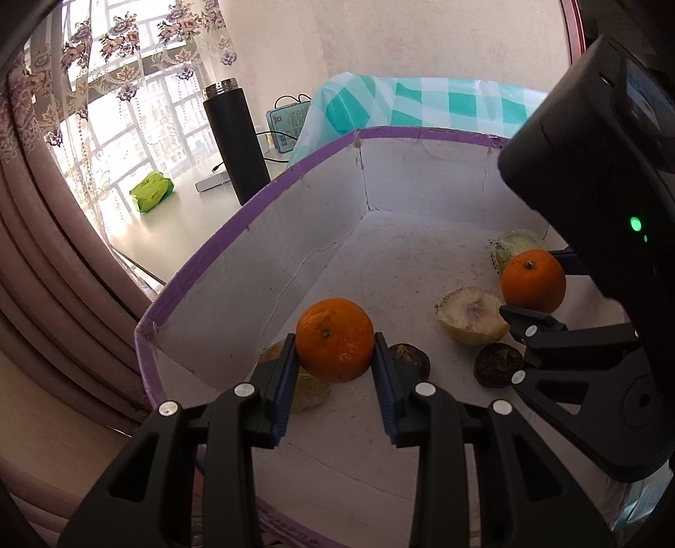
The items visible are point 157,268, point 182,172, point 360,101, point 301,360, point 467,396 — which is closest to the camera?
point 301,360

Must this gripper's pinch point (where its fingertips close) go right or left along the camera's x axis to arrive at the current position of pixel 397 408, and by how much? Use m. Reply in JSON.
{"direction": "right", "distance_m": 0.019}

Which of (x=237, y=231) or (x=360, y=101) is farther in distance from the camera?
(x=360, y=101)

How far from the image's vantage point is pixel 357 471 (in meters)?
0.146

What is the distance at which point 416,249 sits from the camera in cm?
28.3

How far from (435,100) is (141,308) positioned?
2.690 feet

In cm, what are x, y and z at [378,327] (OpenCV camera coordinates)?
(3.8, 4.4, 22.8)

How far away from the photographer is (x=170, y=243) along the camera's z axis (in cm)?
40.4

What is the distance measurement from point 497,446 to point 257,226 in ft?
0.670

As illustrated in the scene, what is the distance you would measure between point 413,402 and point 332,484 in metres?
0.129

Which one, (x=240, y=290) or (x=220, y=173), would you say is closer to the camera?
(x=240, y=290)

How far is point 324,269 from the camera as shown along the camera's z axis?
0.291 meters

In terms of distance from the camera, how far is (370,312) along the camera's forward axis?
0.787ft

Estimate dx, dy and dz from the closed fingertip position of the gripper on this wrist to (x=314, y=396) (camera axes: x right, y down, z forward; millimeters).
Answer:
(-16, 54, 49)

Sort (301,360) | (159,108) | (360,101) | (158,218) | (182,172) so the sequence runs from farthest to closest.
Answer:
(182,172) > (159,108) > (158,218) > (360,101) > (301,360)

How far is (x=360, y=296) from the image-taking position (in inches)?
10.05

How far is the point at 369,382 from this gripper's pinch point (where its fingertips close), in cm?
8.4

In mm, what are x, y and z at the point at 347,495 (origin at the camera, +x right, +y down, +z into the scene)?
(8, 151, 133)

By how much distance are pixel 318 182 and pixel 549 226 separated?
0.267m

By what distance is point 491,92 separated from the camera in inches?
14.10

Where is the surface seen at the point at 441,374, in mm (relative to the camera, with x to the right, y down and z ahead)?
(83, 77, 183)

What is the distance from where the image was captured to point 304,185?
0.778 feet

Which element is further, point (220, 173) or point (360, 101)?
point (220, 173)

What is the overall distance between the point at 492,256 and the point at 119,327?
0.697 m

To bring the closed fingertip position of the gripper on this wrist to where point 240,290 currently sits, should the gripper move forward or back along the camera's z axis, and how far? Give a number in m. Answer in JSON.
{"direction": "forward", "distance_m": 0.066}

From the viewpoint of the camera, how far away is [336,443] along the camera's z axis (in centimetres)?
16.3
